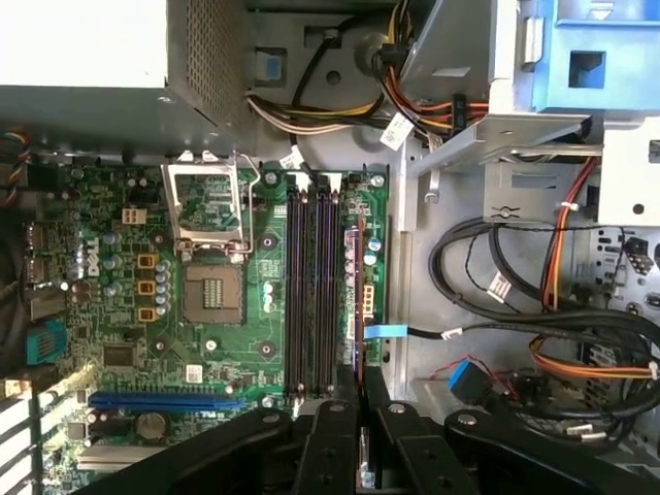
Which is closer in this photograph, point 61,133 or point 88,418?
point 61,133

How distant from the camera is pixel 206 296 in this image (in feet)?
0.928

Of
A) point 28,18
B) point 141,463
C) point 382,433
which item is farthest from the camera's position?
point 28,18

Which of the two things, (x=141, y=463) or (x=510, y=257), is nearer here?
(x=141, y=463)

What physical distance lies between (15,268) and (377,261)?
218 millimetres

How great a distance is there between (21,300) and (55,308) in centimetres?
4.5

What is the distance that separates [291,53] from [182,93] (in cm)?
15.8

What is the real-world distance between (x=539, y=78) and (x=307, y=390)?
9.11 inches

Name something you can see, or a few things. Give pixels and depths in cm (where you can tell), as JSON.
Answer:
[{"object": "ram", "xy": [357, 308]}, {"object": "green motherboard", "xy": [205, 351], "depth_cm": 28.7}, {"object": "processor socket", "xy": [211, 293], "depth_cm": 28.3}]

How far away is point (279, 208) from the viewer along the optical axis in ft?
0.914

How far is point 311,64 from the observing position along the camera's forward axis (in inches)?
10.95

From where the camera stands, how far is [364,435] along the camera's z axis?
0.425 feet

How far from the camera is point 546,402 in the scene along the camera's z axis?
0.259m

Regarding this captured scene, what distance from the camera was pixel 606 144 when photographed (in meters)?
0.132

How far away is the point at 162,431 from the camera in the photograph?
287mm

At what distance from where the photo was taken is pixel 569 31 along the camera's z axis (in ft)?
0.394

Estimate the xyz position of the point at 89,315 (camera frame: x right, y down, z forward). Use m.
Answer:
(-0.171, 0.044, 0.285)

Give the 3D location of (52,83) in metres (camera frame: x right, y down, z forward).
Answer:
(-0.092, -0.056, 0.133)
